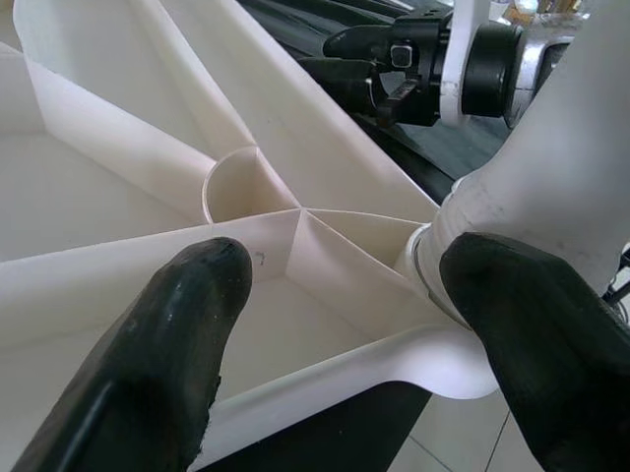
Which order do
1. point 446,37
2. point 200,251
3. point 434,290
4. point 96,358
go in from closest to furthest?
point 96,358, point 200,251, point 434,290, point 446,37

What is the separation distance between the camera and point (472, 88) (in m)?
0.228

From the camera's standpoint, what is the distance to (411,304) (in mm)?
128

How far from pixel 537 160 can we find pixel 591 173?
0.038 feet

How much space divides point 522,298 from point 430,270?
5.1 cm

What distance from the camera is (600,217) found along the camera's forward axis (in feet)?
0.309

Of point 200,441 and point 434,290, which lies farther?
point 434,290

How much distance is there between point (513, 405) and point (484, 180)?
0.196ft

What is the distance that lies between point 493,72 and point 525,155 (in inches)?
5.82

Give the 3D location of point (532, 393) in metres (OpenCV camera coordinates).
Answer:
(0.036, 0.027, 0.070)

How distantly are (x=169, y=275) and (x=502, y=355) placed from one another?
0.064 meters

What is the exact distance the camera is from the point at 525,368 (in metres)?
0.071

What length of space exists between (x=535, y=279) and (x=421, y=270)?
0.058 metres

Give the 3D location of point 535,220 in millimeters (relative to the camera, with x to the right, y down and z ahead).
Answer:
(52, -4, 98)

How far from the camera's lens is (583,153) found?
9.3cm

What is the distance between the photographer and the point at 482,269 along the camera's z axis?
8.1 centimetres

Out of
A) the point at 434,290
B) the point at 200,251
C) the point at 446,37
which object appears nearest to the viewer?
the point at 200,251

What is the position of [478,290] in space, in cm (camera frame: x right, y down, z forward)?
(3.2, 1.1, 8.3)

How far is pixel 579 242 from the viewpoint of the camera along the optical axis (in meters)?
0.096

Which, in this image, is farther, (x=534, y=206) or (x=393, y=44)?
(x=393, y=44)

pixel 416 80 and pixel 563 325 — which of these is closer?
pixel 563 325

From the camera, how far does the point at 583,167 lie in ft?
0.305

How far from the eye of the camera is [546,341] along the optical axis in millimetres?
67
